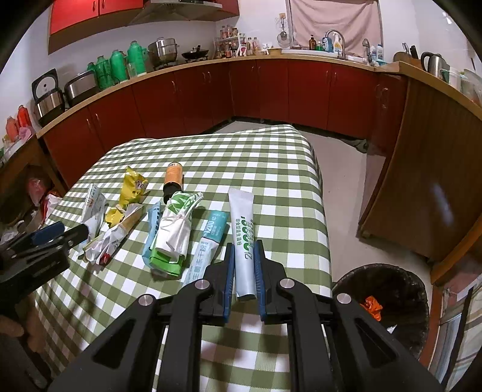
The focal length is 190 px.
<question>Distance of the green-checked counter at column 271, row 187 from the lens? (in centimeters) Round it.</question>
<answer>22 centimeters</answer>
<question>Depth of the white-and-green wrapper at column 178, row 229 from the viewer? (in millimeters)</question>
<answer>150 millimeters</answer>
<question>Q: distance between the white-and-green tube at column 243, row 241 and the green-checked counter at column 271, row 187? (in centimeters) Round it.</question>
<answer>12 centimeters</answer>
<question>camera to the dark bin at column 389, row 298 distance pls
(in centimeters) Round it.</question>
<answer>22 centimeters</answer>
